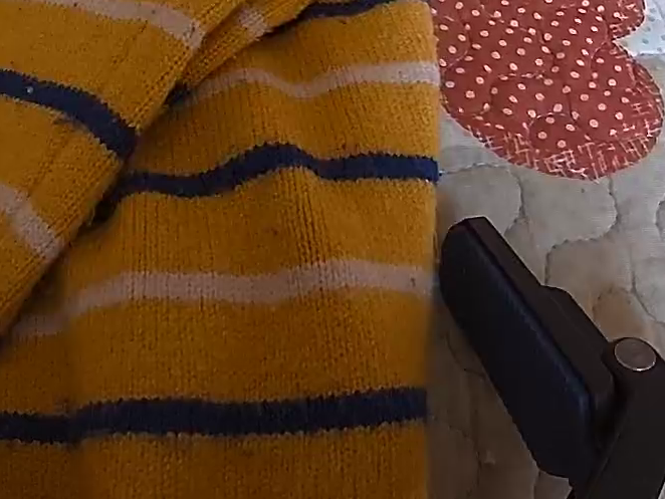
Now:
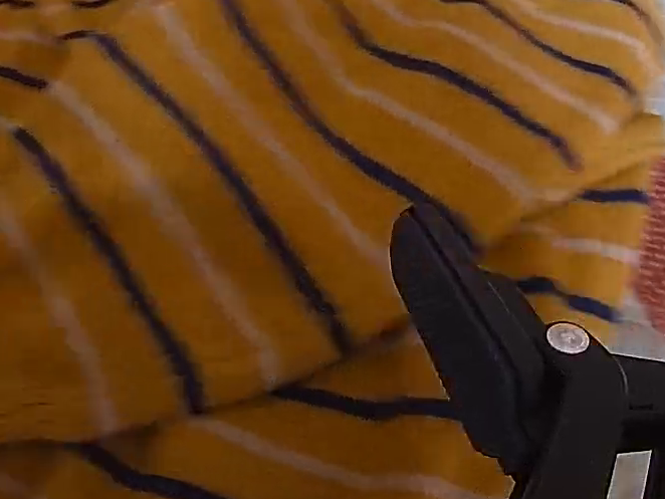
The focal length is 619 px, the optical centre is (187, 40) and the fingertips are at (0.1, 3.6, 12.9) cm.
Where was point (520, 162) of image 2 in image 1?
out of view
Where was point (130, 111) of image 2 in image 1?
out of view
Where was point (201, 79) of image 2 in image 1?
out of view
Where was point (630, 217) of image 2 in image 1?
[405, 21]
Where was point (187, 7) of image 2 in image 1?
out of view
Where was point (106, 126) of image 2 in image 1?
out of view
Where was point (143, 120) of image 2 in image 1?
out of view
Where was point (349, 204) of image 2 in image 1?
out of view
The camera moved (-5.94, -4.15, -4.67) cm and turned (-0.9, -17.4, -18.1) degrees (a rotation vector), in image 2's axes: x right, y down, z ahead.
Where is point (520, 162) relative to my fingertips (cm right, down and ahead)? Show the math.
Same point in image 1: out of view, so can't triangulate
Depth ≈ 16.1 cm
Right of the camera ≈ 9.8 cm
Down from the camera ≈ 3.6 cm
Offset = (right, down, depth) − fingertips = (9.8, 3.6, 16.1) − (0.1, 3.6, 12.9) = (9.7, 0.0, 3.2) cm
If I closed now, would that point be between the fingertips? no
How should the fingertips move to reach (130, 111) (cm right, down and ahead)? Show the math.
Same point in image 1: out of view, so can't triangulate
Depth ≈ 18.4 cm
Right of the camera = (x − centre x) × depth / focal length = (130 − 187) × 18.4 / 619 = -1.7 cm
Down from the camera = (y − centre y) × depth / focal length = (111 − 40) × 18.4 / 619 = 2.1 cm
Offset = (right, down, depth) − fingertips = (-1.7, 2.1, 18.4) − (0.1, 3.6, 12.9) = (-1.8, -1.5, 5.5) cm
If I closed now, would that point be between the fingertips? no
